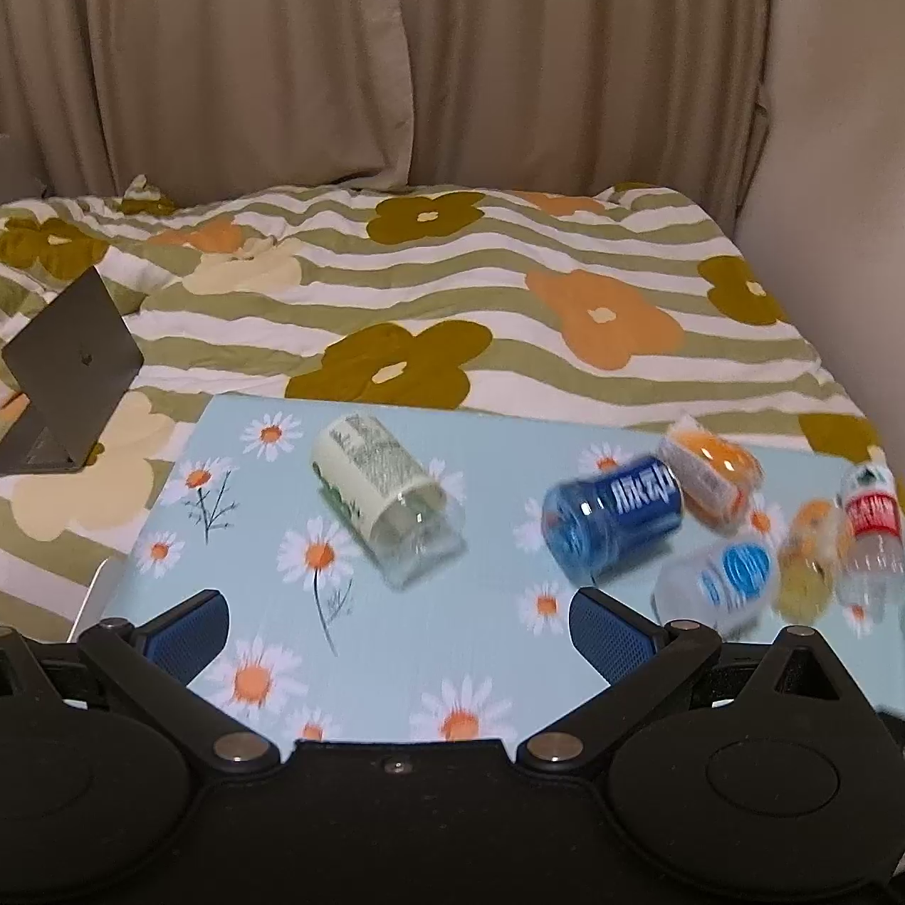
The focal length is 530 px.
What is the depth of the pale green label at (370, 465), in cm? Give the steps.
Real size ~ 6.0 cm
Endpoints: (330, 498), (399, 442)
Size in pixels = sqrt((399 - 330)**2 + (498 - 442)**2) = 89 px
Depth = focal length * real size / size in pixels = 530 * 6.0 / 89 = 35.7 cm
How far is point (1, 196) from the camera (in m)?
1.020
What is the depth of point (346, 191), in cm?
118.2
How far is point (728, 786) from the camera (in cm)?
4.6
